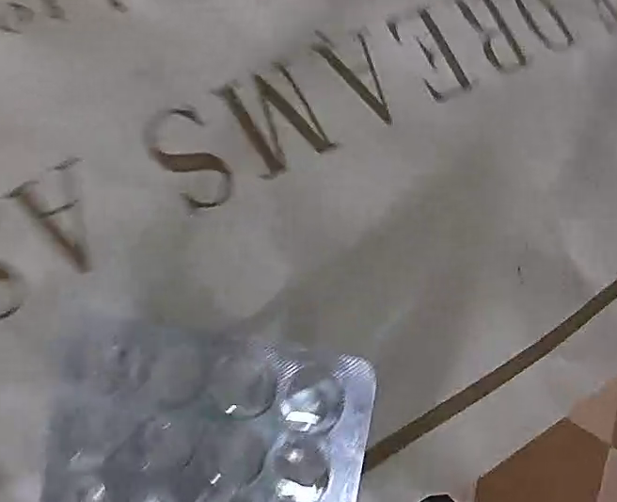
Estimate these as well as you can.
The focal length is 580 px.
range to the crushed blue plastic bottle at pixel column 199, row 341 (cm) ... Not in view
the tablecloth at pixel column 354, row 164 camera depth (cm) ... 14.0
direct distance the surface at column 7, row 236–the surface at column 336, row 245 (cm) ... 7.8
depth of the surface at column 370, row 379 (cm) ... 12.7
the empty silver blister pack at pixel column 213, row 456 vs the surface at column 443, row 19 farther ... surface at column 443, row 19
